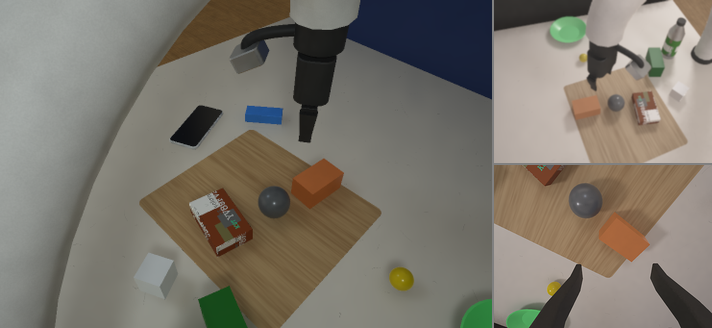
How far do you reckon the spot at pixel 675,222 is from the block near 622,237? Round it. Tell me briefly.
The straight-line distance between the spot at pixel 675,222 and the block near 622,237 is 0.12 metres.
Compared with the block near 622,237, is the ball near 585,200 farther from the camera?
no
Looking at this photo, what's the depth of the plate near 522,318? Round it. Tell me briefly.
The range from the camera to the plate near 522,318 is 0.41 metres.
